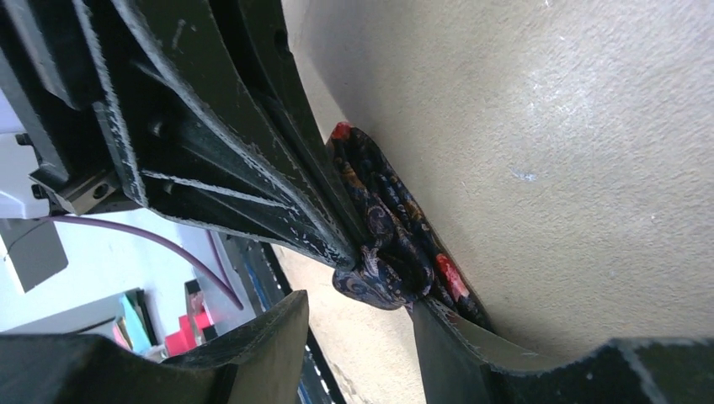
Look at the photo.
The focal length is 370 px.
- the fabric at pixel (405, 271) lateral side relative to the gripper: right
